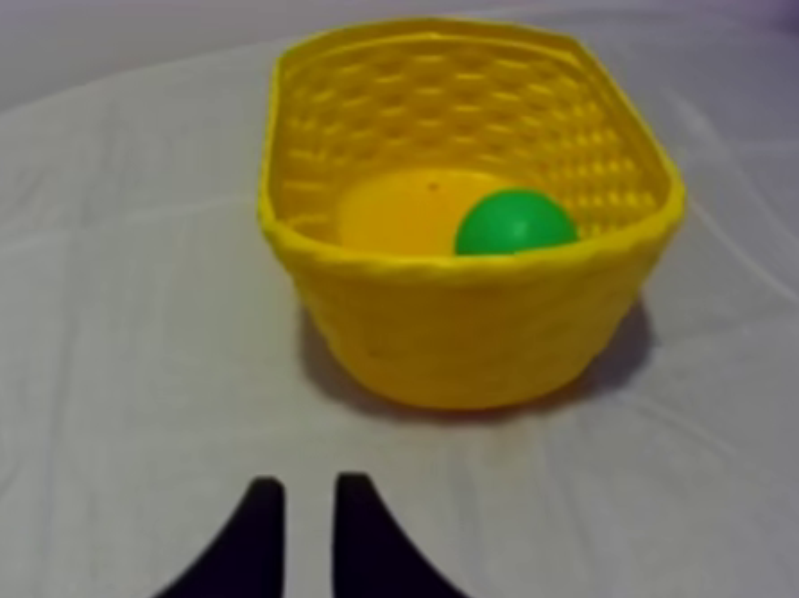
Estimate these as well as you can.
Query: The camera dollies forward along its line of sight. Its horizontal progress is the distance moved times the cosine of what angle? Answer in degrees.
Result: 45
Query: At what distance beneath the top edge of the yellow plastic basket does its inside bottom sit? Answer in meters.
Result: 0.10
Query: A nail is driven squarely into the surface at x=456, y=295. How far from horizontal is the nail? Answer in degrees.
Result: 5
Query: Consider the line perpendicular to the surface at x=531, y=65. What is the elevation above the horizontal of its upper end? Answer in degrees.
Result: 5
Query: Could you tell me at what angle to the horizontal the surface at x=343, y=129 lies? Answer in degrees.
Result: 81
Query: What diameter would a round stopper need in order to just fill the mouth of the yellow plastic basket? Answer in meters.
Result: 0.22
